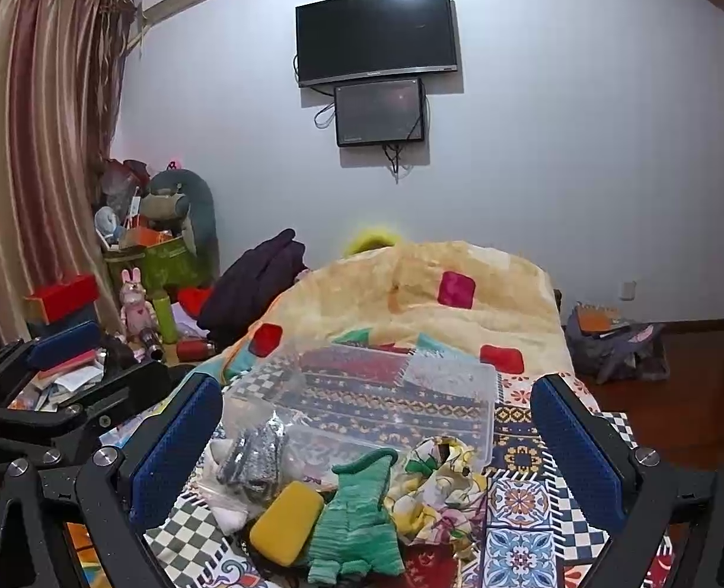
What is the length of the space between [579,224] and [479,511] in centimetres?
158.8

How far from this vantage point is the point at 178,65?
1.63 m

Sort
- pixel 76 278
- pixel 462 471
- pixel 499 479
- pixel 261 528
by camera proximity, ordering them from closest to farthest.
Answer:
pixel 261 528, pixel 462 471, pixel 499 479, pixel 76 278

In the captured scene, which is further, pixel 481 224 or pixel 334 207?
pixel 334 207

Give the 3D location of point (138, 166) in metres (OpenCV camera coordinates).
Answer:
(-1.311, -0.724, 1.756)

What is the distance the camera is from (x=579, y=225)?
145.4cm

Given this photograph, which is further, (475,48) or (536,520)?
(475,48)

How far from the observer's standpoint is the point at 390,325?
0.74 metres

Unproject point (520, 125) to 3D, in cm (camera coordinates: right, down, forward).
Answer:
(69.1, -73.1, 137.1)

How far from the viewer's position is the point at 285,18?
56.03 inches

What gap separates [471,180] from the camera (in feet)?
4.99

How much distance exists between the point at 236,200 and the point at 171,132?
2.063 ft

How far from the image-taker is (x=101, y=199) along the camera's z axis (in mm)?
1760

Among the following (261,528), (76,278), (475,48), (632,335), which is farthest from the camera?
(475,48)

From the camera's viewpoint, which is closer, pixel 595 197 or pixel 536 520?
pixel 536 520

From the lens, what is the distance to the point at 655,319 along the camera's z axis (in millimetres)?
1487

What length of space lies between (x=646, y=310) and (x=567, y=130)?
1.01 meters

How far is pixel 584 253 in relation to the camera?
1.49 metres

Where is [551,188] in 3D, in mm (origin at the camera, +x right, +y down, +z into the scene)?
(844, -464, 1435)

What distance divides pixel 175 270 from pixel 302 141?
0.90m

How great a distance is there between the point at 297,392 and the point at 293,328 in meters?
0.39

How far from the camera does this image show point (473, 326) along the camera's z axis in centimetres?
75.1

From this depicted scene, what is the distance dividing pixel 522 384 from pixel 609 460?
0.55 m
